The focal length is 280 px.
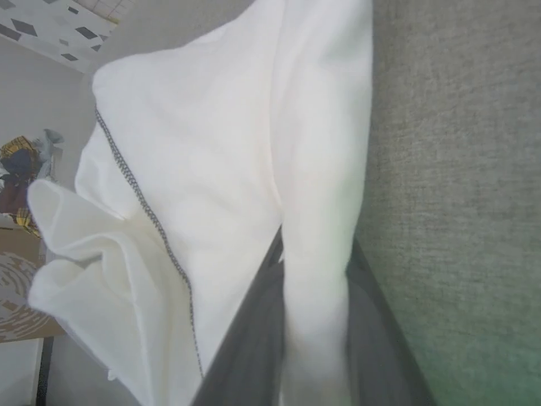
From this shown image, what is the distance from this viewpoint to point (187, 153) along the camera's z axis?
0.134 meters

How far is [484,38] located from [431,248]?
6.4 cm

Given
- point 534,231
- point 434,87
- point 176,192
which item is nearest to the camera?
point 534,231

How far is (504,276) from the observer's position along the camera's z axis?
0.209ft

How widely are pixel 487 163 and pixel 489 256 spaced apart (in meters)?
0.025

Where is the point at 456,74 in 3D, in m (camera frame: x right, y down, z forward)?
(0.056, -0.039, 0.077)

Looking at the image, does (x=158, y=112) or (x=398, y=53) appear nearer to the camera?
(x=398, y=53)

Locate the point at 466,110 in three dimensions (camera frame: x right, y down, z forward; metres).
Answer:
(0.057, -0.027, 0.074)

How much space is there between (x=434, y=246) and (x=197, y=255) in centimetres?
9.5

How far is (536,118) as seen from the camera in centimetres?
6.2

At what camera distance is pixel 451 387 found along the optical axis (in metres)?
0.070

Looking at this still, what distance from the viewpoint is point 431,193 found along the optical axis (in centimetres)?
7.8

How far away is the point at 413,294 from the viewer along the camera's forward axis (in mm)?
79

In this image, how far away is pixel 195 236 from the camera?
5.08 inches

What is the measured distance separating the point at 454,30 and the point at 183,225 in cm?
12.8

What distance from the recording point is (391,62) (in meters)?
0.093

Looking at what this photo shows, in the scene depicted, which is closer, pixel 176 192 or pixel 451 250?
pixel 451 250

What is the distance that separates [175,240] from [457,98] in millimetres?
126

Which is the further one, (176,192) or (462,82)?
(176,192)

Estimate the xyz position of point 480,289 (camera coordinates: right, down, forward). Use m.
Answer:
(0.056, 0.023, 0.067)

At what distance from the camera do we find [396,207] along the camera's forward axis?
0.282 ft

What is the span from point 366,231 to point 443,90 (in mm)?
51

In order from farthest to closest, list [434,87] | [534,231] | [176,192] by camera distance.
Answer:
[176,192]
[434,87]
[534,231]
